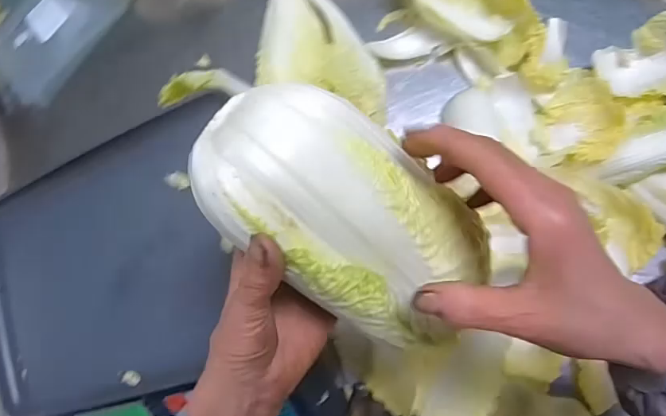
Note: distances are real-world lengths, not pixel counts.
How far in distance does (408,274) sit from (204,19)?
1.779 feet

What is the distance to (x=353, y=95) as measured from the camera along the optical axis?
1.641 feet

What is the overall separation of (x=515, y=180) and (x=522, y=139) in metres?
0.328

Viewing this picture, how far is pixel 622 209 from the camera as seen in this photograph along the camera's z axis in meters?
0.445

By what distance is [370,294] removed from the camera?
0.230m

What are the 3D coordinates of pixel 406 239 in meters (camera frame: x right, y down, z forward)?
(0.035, 0.014, 0.230)

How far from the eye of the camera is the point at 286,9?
0.533m

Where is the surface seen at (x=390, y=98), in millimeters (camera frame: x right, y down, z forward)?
(67, -125, 547)

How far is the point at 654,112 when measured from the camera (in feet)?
1.490

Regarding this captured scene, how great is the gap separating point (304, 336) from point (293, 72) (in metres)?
0.321

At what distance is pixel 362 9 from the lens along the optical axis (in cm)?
69.7

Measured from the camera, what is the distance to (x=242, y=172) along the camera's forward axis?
8.44 inches

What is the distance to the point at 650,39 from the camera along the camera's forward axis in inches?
18.05

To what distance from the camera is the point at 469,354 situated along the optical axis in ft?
1.201

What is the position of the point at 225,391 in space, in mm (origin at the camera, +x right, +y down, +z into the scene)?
(-58, 100, 250)
